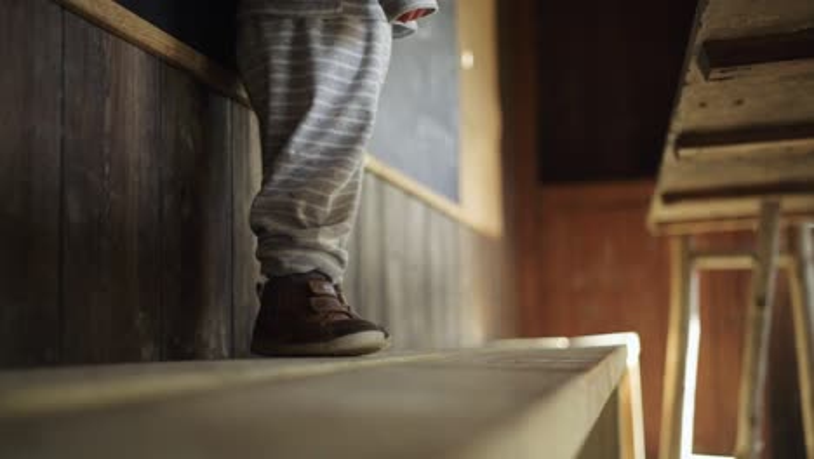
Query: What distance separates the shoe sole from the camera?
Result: approximately 1.28 m
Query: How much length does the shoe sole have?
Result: approximately 0.14 m
